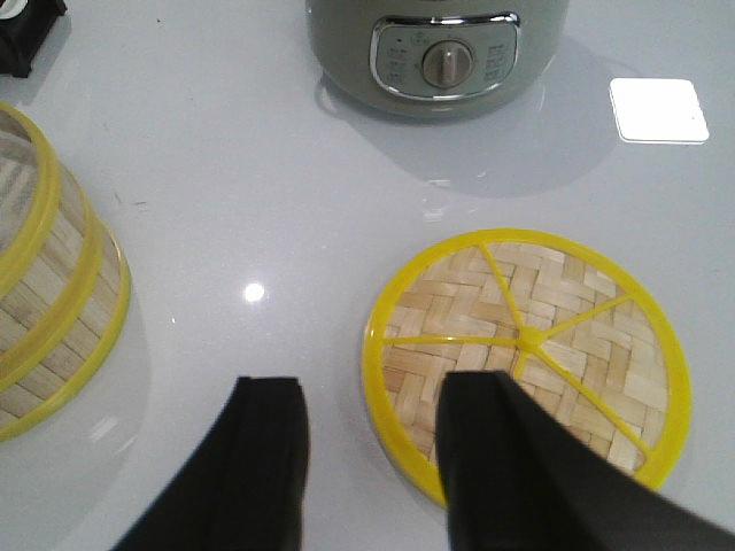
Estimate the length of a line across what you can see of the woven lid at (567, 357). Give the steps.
Actual size ≈ 22.1 cm
Edges: (363, 372), (680, 350)
Apparent size = √((680 - 363)² + (372 - 350)²) = 318 px
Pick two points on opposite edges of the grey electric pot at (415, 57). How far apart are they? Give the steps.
Actual size ≈ 21.4 cm
Edges: (318, 58), (551, 58)
Apparent size = 551 - 318 = 233 px
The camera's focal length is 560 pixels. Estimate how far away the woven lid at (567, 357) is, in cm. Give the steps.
Distance from the camera = focal length · actual size / apparent size = 560 · 22.1 / 318 = 38.9 cm
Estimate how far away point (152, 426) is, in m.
0.39
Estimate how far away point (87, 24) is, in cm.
64.5
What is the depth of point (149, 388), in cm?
40.9
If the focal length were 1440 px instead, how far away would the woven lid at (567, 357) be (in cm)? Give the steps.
Distance from the camera = focal length · actual size / apparent size = 1440 · 22.1 / 318 = 100.1 cm
